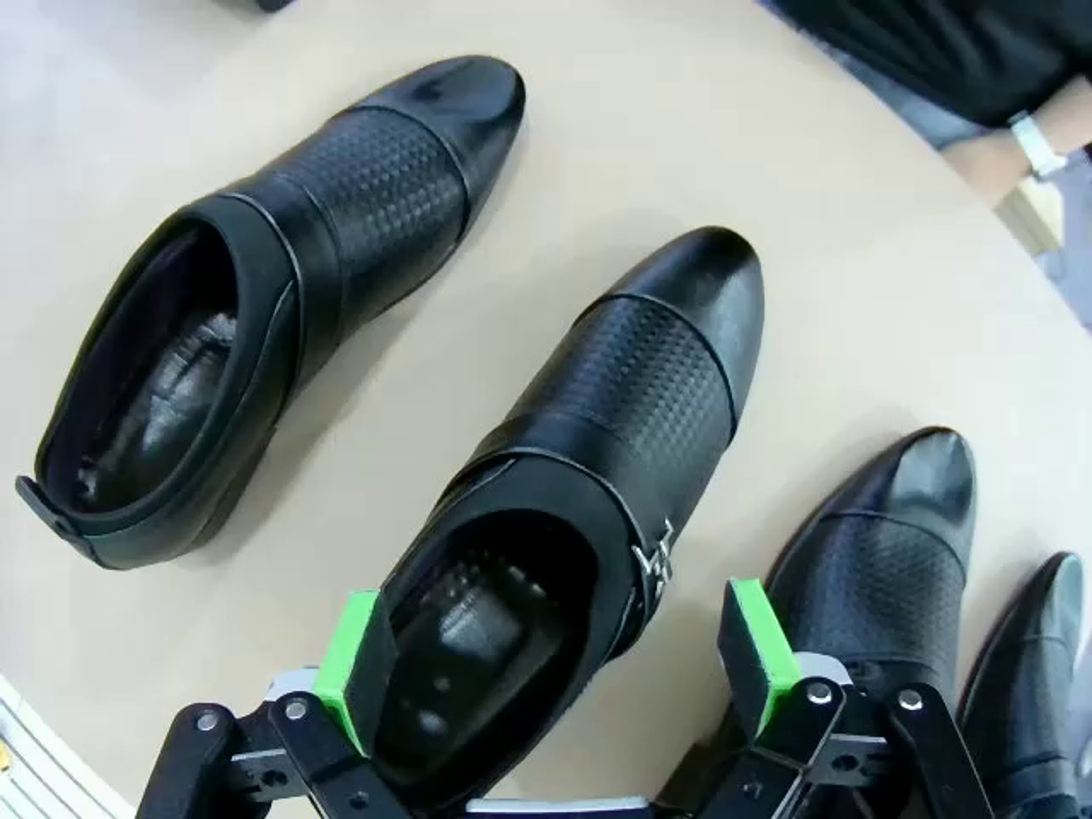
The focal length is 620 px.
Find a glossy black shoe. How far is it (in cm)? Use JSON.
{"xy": [536, 570], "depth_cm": 18.1}
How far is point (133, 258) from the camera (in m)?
0.170
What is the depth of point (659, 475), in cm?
20.2
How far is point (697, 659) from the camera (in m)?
0.262
